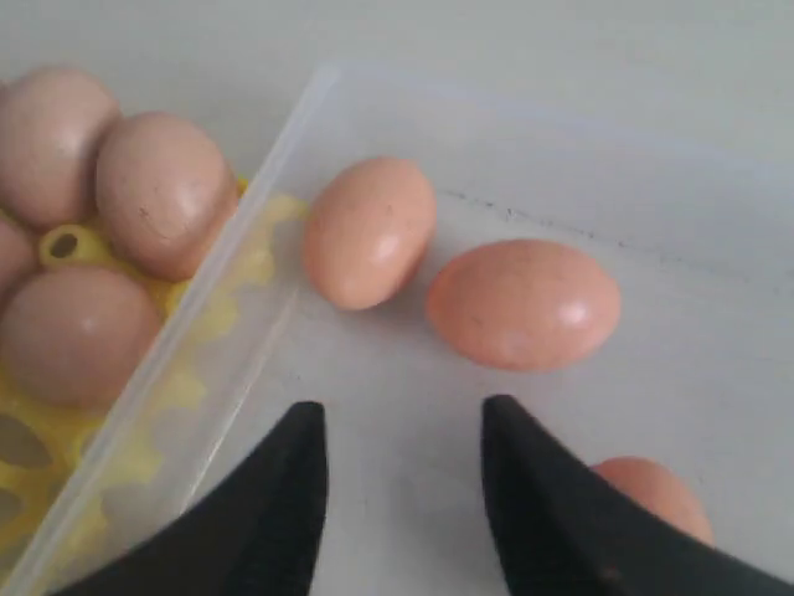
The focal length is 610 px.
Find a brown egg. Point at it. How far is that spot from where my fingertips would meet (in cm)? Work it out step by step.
Where the fingertips would meet: at (402, 445), depth ≈ 12.0 cm
Brown egg: at (58, 112), depth ≈ 18.8 cm
Forward = object depth - fingertip depth = 18.8 - 12.0 = 6.8 cm
Right of the fingertips ≈ -10.4 cm
Down from the fingertips ≈ -8.3 cm
Total distance = √(forward² + right² + down²) = √(6.8² + (-10.4)² + (-8.3)²) = 14.9 cm
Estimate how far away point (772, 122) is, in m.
0.245
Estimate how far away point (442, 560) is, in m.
0.191
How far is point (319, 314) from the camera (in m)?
0.225
